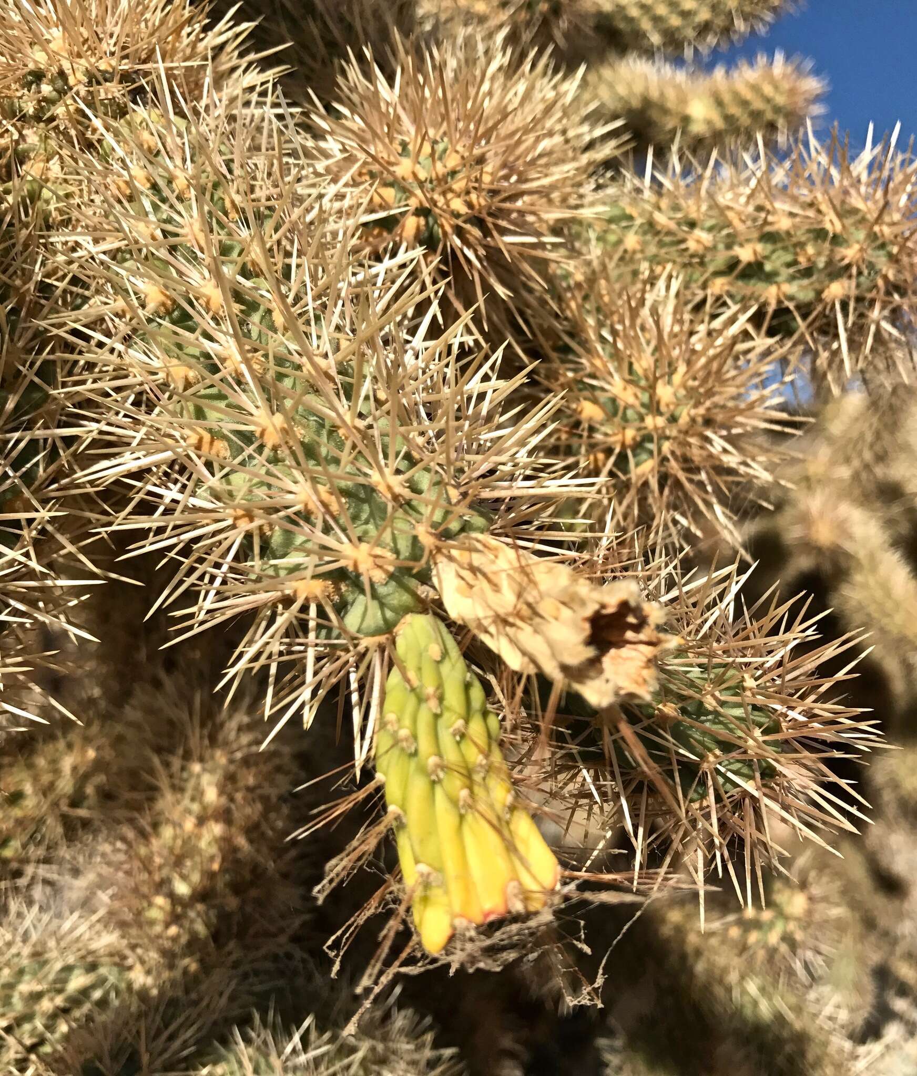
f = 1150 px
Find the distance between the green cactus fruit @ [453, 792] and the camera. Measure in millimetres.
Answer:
131
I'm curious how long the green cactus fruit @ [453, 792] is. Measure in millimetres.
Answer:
36
